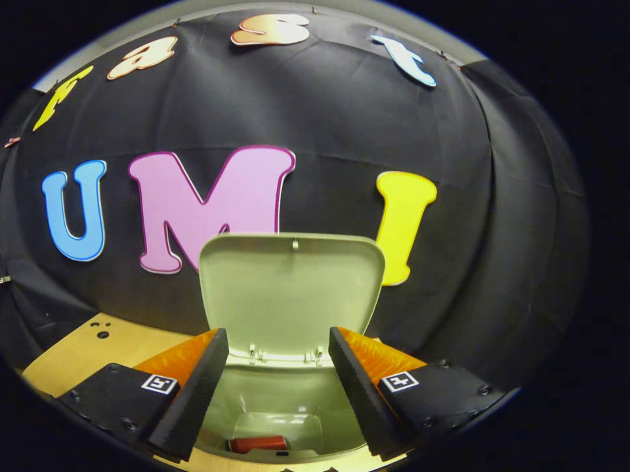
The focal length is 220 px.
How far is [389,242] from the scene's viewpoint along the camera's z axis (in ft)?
1.481

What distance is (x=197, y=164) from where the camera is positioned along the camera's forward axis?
0.331m

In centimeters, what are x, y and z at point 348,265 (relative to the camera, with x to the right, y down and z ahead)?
(3.5, 3.3, 20.8)

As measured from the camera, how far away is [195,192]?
0.346 m

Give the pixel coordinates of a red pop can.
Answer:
(258,444)

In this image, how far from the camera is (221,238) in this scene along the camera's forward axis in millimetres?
183

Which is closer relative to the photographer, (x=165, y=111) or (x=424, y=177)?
(x=165, y=111)

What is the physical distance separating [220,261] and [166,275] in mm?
339

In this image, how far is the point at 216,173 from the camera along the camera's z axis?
13.58 inches

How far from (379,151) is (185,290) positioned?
0.565 metres

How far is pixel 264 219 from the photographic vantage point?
391 mm

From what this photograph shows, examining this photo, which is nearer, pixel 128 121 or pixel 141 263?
pixel 128 121

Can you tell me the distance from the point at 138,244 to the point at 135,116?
0.350 m

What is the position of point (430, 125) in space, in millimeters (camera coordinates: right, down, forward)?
(296, -298, 381)

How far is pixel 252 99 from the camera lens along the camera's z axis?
0.314m

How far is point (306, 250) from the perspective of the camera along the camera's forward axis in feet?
0.651

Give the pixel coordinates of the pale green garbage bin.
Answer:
[277,406]

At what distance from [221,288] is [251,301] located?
0.115 feet
